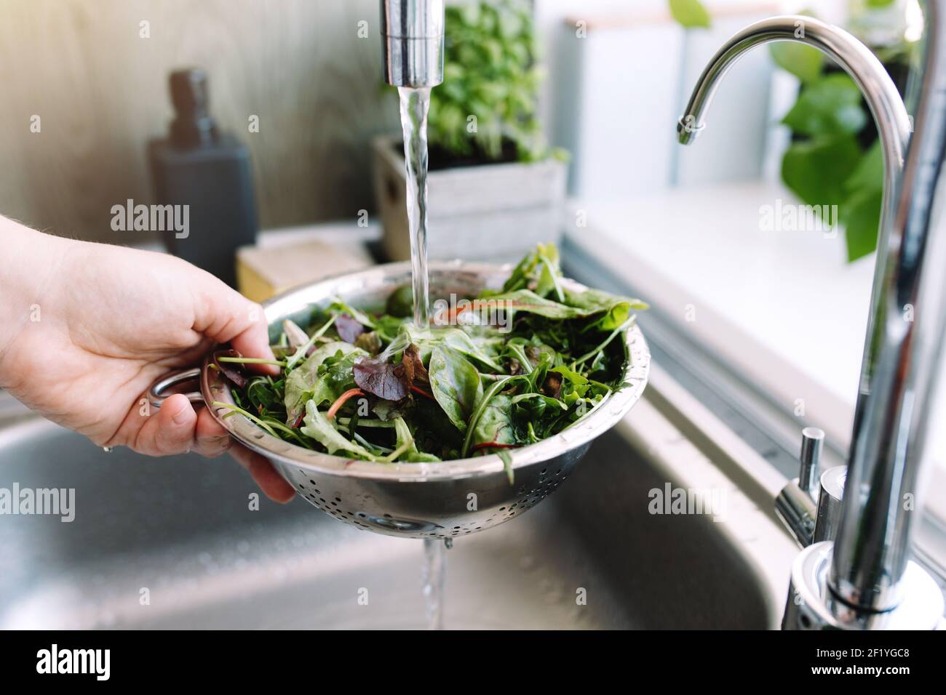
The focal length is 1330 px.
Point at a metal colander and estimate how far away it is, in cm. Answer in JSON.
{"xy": [419, 484], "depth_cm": 66.4}
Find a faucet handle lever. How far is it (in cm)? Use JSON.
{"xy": [803, 490], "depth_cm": 71.1}
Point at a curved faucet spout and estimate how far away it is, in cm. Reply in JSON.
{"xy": [885, 323], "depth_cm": 55.5}
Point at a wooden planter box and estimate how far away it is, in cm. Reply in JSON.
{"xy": [472, 207], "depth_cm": 106.2}
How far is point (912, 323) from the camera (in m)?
0.550
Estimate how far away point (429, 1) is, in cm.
64.8
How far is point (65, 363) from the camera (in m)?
0.823
